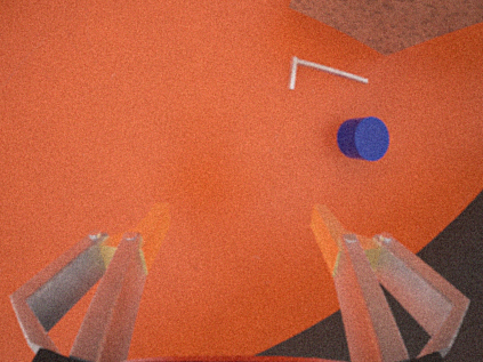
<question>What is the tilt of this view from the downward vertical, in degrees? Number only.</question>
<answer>12</answer>
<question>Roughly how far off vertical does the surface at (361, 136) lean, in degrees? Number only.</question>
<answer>88</answer>
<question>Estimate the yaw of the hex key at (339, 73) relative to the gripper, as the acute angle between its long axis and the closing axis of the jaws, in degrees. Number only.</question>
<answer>7</answer>
